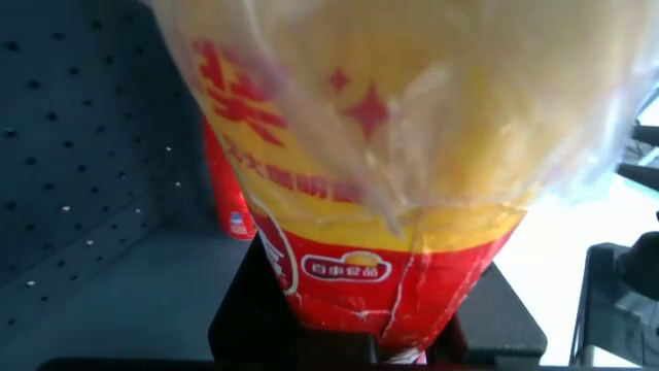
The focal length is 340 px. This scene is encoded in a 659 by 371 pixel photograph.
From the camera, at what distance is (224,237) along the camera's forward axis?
0.389 meters

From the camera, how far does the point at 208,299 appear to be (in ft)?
1.122
